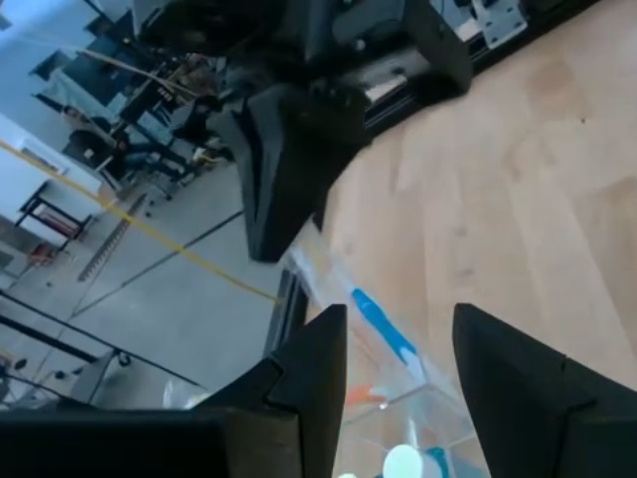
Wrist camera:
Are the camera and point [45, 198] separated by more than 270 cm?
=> Yes
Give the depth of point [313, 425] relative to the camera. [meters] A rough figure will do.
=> Approx. 0.07 m
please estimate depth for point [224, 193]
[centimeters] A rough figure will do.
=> Approx. 384 cm
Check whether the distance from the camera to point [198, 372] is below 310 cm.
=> Yes
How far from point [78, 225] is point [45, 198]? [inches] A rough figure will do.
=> Approx. 20 in
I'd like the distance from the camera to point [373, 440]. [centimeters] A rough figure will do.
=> Approx. 33 cm
